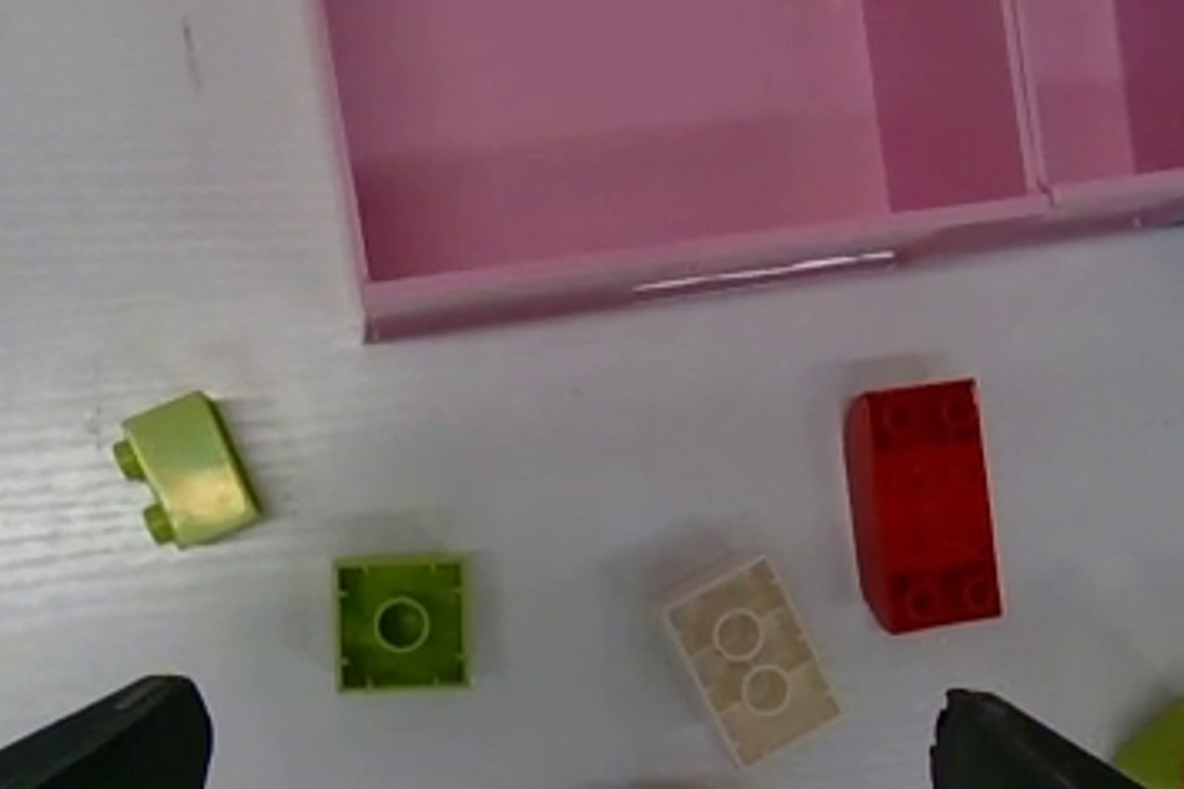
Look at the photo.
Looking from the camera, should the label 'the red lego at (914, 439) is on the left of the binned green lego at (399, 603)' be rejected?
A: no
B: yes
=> B
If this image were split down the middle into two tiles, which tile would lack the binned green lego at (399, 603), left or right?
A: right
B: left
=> A
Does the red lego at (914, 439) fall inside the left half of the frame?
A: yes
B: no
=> B
